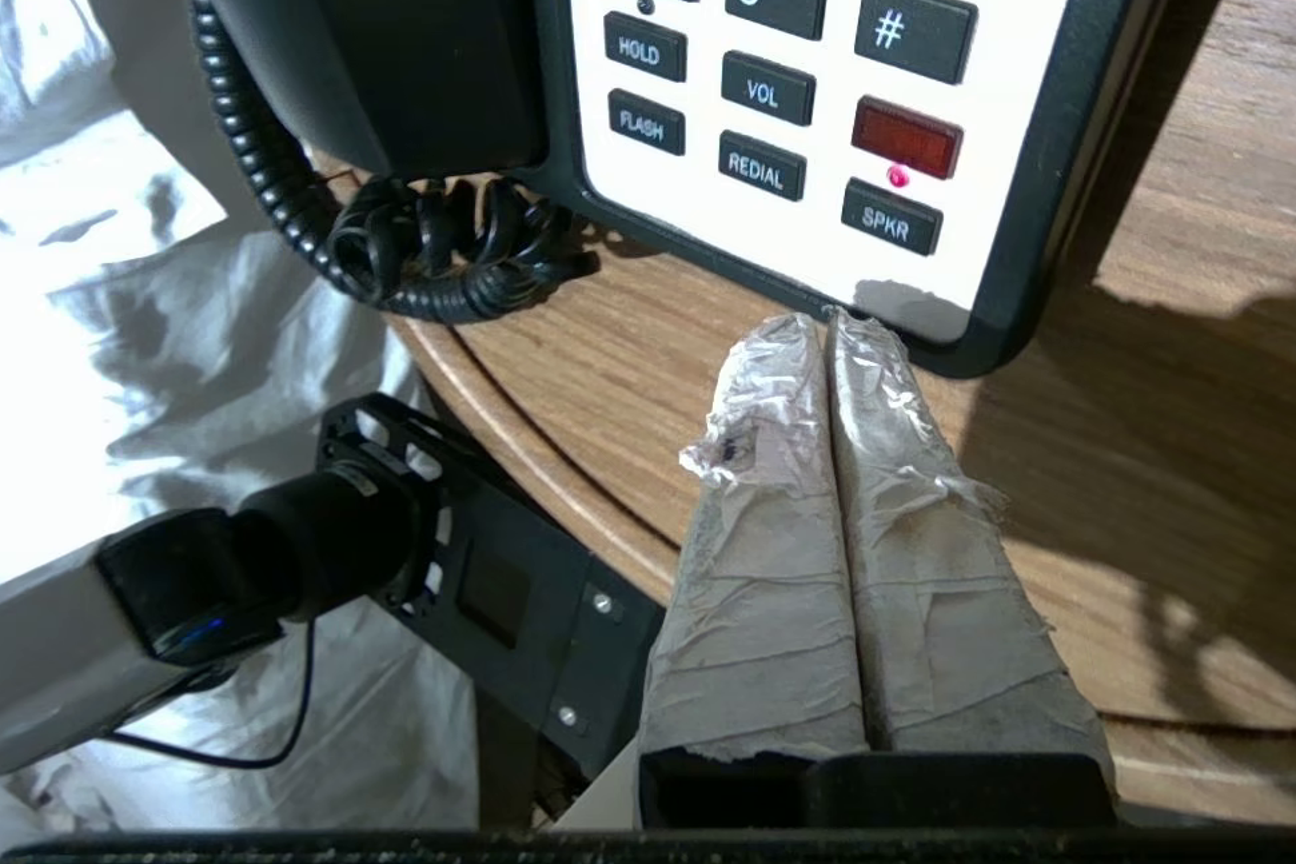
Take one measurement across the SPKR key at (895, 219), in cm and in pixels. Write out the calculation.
True size ≈ 1.4 cm
Opposite edges: (844, 199), (937, 236)
Size in pixels = √((937 - 844)² + (236 - 199)²) = 100 px
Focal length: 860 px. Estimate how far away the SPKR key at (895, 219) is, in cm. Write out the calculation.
Distance from the camera = focal length × true size / size in pixels = 860 × 1.4 / 100 = 12.0 cm
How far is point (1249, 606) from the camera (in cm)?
14.8
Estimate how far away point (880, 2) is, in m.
0.101
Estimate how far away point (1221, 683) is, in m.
0.157
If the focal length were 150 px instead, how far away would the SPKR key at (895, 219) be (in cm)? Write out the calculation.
Distance from the camera = focal length × true size / size in pixels = 150 × 1.4 / 100 = 2.1 cm
